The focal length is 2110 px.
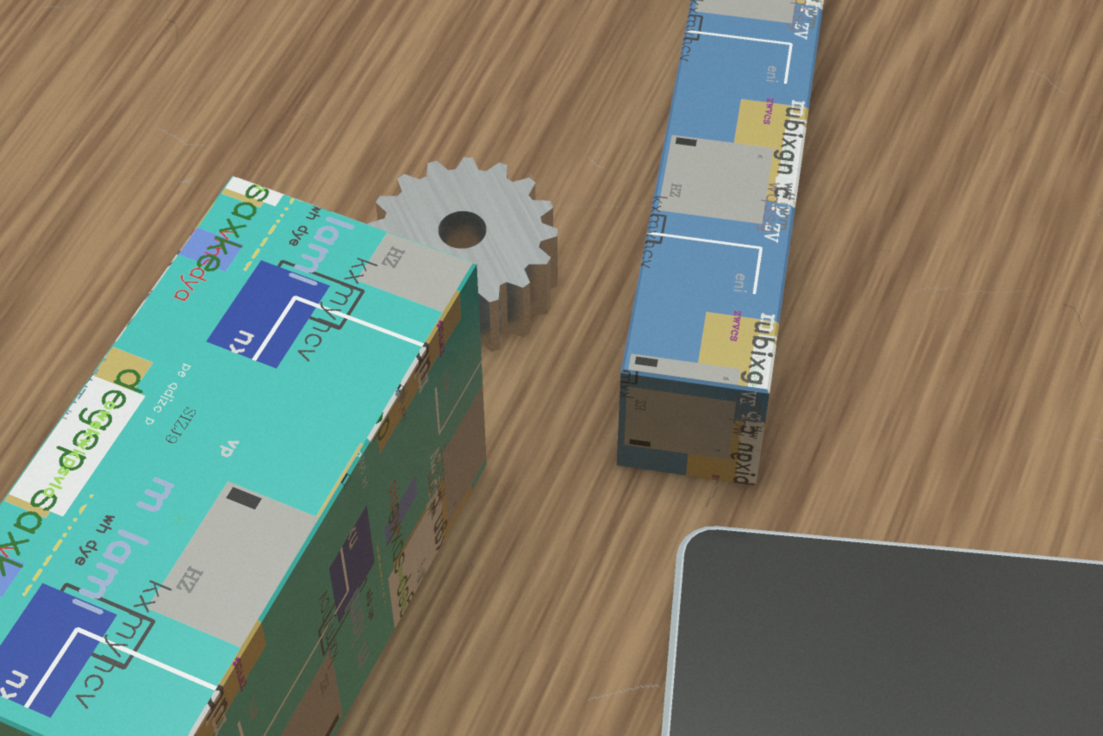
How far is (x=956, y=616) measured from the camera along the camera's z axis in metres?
0.55

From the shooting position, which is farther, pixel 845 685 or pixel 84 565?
pixel 845 685

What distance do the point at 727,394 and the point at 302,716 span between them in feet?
0.45

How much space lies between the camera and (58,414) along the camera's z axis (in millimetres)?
597

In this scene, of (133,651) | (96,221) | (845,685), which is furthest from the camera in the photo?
(96,221)

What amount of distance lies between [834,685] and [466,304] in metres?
0.14

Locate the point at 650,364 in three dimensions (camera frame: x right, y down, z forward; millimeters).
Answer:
(26, -1, 550)

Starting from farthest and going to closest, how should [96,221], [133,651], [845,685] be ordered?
[96,221] → [845,685] → [133,651]

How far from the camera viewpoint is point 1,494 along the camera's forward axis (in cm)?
58.2

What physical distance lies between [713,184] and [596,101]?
0.09 m

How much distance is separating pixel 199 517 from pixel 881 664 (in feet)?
0.60

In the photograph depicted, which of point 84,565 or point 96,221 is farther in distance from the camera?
point 96,221

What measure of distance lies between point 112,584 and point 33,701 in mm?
31

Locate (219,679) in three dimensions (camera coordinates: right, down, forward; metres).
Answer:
(-0.070, 0.066, 0.447)

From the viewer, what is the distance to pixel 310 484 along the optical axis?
475mm

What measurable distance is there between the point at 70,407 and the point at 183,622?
0.07m

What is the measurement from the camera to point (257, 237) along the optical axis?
0.52 meters

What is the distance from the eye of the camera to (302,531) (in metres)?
0.47

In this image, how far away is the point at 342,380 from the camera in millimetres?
491

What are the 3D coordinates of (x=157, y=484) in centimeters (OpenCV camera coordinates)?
(-8.9, 2.6, 47.5)

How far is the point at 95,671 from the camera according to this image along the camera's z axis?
448 mm

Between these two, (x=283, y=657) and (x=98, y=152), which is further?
(x=98, y=152)

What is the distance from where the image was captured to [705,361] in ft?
1.80
